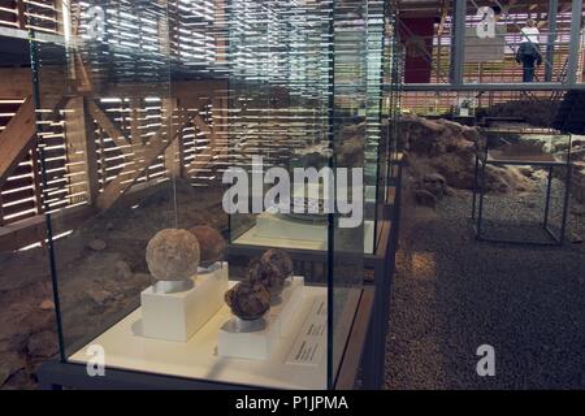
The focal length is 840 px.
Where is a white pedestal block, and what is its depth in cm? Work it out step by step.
Pixel: (183, 307)
Endpoints: (142, 329), (228, 281)
Size in pixels = sqrt((228 - 142)**2 + (329 - 281)**2) = 98 px
Actual size ~ 22.9 cm
Depth = focal length * actual size / size in pixels = 840 * 22.9 / 98 = 196.3 cm
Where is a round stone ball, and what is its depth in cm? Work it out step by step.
Pixel: (173, 255)
Endpoints: (148, 267), (198, 242)
Size in pixels = sqrt((198 - 148)**2 + (267 - 242)**2) = 56 px
Actual size ~ 13.0 cm
Depth = focal length * actual size / size in pixels = 840 * 13.0 / 56 = 195.0 cm
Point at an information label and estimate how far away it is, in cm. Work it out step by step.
Pixel: (311, 337)
Endpoints: (300, 364), (324, 300)
Size in pixels = sqrt((324 - 300)**2 + (364 - 300)**2) = 68 px
Actual size ~ 15.4 cm
Depth = focal length * actual size / size in pixels = 840 * 15.4 / 68 = 190.2 cm
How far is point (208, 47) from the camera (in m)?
2.617
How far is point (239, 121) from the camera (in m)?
2.504
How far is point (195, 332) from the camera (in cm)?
199.3
